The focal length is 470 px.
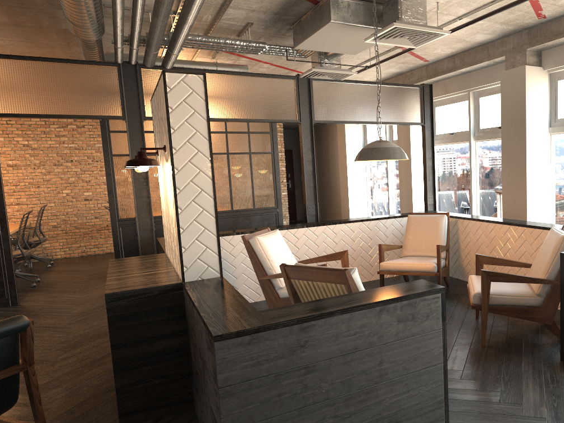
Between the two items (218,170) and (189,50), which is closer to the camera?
(189,50)

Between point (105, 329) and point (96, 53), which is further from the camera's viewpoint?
point (96, 53)

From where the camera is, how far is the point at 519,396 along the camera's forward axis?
8.73ft

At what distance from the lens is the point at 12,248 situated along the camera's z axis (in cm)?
1025

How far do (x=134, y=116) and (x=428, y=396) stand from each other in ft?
15.6

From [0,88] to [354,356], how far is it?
493 cm

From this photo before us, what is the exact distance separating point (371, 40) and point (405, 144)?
12.3 feet

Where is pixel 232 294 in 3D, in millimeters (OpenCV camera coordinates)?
(-256, 459, 2799)

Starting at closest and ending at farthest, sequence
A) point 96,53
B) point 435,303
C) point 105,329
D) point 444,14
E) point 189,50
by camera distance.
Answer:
point 435,303 → point 444,14 → point 105,329 → point 96,53 → point 189,50

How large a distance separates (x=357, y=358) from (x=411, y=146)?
6156 millimetres

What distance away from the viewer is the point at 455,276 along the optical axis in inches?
227

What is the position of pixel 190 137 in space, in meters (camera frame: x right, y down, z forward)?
(-0.53, -0.46, 3.20)

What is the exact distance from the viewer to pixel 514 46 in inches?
211

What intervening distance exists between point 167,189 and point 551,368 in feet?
9.93

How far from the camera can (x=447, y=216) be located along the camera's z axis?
17.8 ft

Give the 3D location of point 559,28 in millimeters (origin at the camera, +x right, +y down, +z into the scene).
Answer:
(3019, -2092, 4651)

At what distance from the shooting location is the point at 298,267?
9.95 ft

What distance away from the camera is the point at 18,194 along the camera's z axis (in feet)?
33.5

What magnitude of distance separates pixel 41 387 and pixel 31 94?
10.1ft

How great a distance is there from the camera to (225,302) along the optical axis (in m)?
2.63

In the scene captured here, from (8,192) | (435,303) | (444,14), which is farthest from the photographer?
(8,192)

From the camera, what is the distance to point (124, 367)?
319 cm

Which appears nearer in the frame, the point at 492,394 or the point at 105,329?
the point at 492,394
